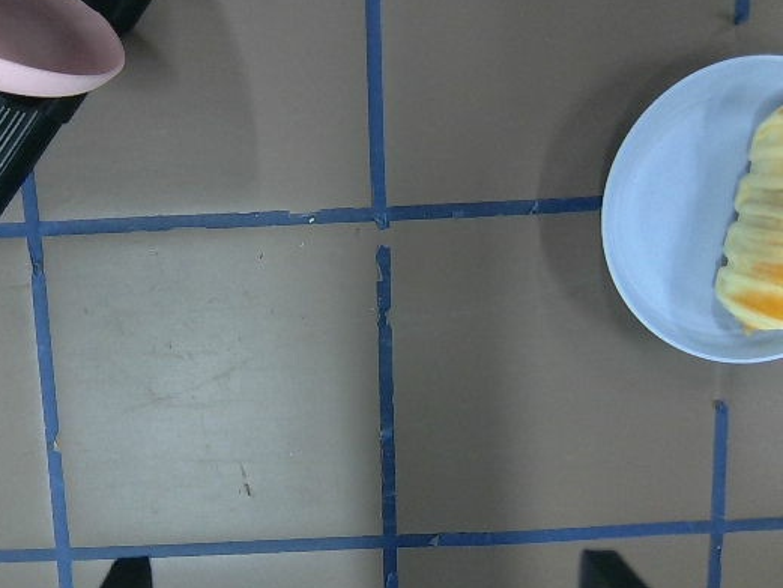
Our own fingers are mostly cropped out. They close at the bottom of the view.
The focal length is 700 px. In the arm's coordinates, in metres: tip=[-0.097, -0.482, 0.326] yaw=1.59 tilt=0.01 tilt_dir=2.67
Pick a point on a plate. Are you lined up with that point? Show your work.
Plate: pixel (681, 163)
Spot straight below the gripper: (324, 353)
Offset right in the picture ≈ 0.245 m
Offset up in the picture ≈ 0.128 m
Picture right, in the arm's axes = (cos(yaw), sin(yaw)) = (cos(1.59), sin(1.59)) = (-0.019, 1.000)
Picture up, in the arm's axes = (-sin(yaw), cos(yaw)) = (-1.000, -0.019)
Move = offset right × picture right + offset up × picture up = 0.245 × (-0.019, 1.000) + 0.128 × (-1.000, -0.019) = (-0.133, 0.243) m
New position = tip + move = (-0.097, -0.482) + (-0.133, 0.243) = (-0.230, -0.239) m
Distance to move = √((-0.133)² + 0.243²) = 0.277 m
Lined up (within 0.02 m)? 0.277 ≥ 0.02, so no
